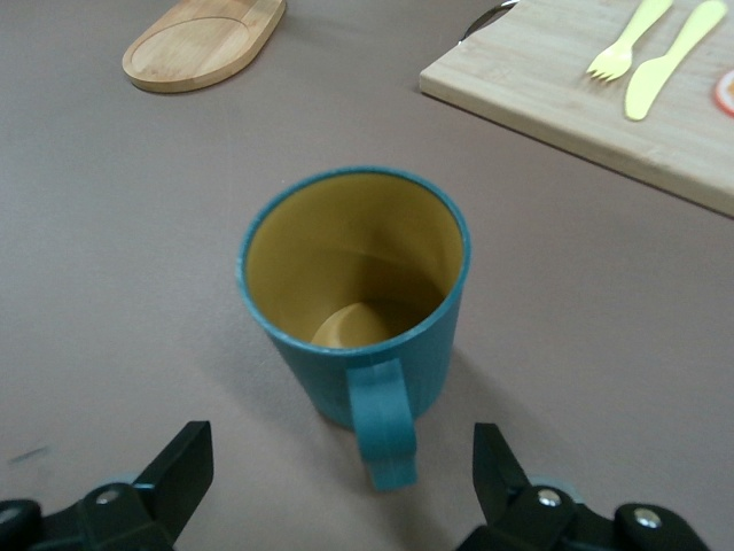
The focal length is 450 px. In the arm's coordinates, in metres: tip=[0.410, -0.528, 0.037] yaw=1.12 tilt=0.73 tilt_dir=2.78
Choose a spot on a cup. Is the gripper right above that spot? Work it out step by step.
Cup: at (352, 263)
Going straight down, the gripper lands at: (358, 478)
Error right in the image ≈ 0.001 m
Error up in the image ≈ 0.092 m
Image right, in the arm's axes = (cos(yaw), sin(yaw)) = (cos(1.12), sin(1.12)) = (0.436, 0.900)
Image up, in the arm's axes = (-sin(yaw), cos(yaw)) = (-0.900, 0.436)
Move = error right × image right + error up × image up = 0.001 × (0.436, 0.900) + 0.092 × (-0.900, 0.436) = (-0.082, 0.041) m
Goal = tip + move = (0.410, -0.528) + (-0.082, 0.041) = (0.328, -0.487) m
Length of the move = √((-0.082)² + 0.041²) = 0.092 m
Lined up (within 0.02 m)? 0.092 ≥ 0.02, so no
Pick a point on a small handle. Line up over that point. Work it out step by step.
Small handle: at (379, 395)
Going straight down, the gripper lands at: (358, 478)
Error right in the image ≈ 0.017 m
Error up in the image ≈ 0.005 m
Image right, in the arm's axes = (cos(yaw), sin(yaw)) = (cos(1.12), sin(1.12)) = (0.436, 0.900)
Image up, in the arm's axes = (-sin(yaw), cos(yaw)) = (-0.900, 0.436)
Move = error right × image right + error up × image up = 0.017 × (0.436, 0.900) + 0.005 × (-0.900, 0.436) = (0.003, 0.017) m
Goal = tip + move = (0.410, -0.528) + (0.003, 0.017) = (0.413, -0.511) m
Length of the move = √(0.003² + 0.017²) = 0.017 m
Lined up before moving (within 0.02 m)? 0.017 < 0.02, so yes
